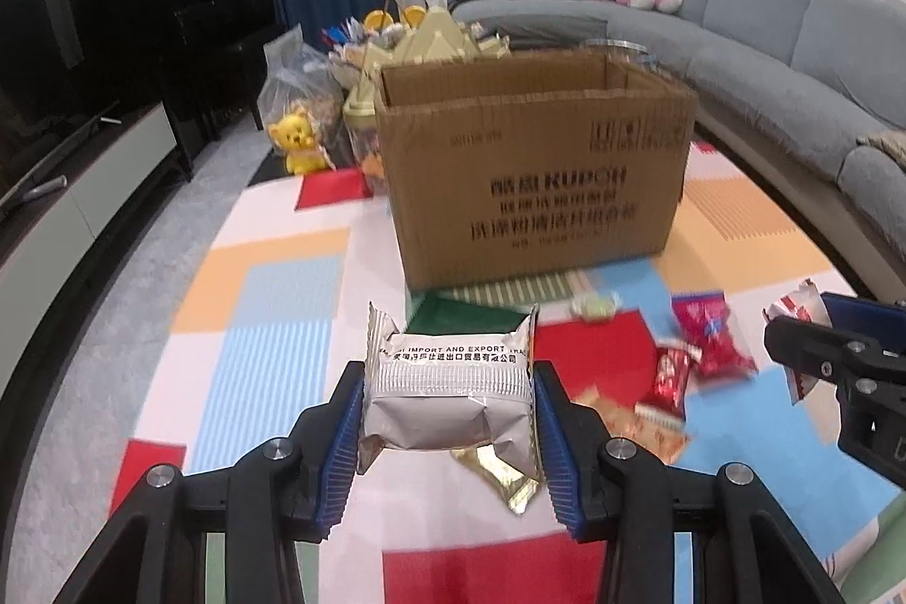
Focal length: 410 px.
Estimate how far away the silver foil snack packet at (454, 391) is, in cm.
10.5
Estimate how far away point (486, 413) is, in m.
0.094
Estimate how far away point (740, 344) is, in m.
0.261
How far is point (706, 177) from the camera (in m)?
0.449
